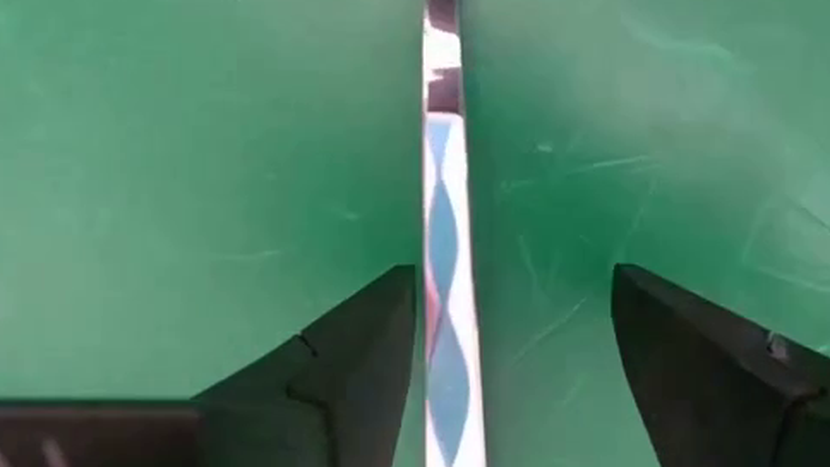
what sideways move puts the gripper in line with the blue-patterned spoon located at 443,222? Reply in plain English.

Seen from the wrist camera, the blue-patterned spoon located at 443,222 is offset from the fingertips by 1.3 cm to the left.

